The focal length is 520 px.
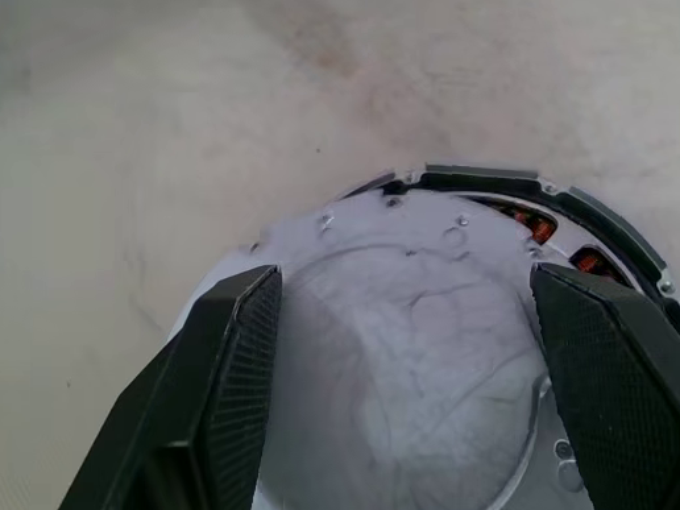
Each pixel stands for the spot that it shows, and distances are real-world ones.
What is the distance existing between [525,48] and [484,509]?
16.5 centimetres

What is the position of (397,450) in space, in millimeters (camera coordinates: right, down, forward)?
(9, 32, 86)

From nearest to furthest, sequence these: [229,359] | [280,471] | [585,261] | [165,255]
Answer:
[229,359]
[280,471]
[585,261]
[165,255]

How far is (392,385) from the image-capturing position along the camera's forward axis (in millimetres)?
91

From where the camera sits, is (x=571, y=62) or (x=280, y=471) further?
(x=571, y=62)

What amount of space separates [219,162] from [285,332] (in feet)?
0.329

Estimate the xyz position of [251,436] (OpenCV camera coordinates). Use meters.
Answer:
(-0.013, 0.027, 0.078)

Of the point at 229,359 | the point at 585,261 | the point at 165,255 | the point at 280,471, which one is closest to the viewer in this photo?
the point at 229,359

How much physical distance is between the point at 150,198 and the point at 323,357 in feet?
0.366

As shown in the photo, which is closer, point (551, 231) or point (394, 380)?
point (394, 380)

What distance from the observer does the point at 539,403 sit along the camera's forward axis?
3.47 inches

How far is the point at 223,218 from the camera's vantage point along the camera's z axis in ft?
0.567

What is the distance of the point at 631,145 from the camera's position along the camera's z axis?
16.2 cm

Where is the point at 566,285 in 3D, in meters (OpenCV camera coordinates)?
(0.038, 0.005, 0.088)

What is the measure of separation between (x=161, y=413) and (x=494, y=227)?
73mm

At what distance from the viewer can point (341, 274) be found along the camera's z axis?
105mm

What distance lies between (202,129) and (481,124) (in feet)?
0.328

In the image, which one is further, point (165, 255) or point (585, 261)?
point (165, 255)

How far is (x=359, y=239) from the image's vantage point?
0.359 ft

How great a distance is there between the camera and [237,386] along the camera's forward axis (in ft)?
0.234

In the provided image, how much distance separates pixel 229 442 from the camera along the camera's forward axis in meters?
0.067

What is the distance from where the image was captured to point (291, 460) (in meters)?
0.089
